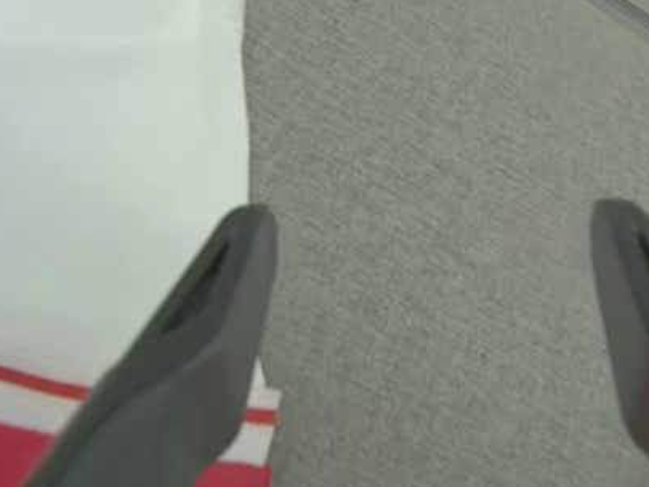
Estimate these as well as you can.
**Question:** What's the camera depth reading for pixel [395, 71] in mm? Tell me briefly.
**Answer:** The scene depth at pixel [395, 71] is 249 mm.

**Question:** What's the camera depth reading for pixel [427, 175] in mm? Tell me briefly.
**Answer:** The scene depth at pixel [427, 175] is 242 mm.

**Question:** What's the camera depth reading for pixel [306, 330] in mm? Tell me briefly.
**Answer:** The scene depth at pixel [306, 330] is 218 mm.

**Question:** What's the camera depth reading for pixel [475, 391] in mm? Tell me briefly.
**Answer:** The scene depth at pixel [475, 391] is 231 mm.

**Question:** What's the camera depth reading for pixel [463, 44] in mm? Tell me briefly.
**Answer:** The scene depth at pixel [463, 44] is 265 mm.

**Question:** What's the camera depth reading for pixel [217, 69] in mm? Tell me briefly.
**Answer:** The scene depth at pixel [217, 69] is 224 mm.

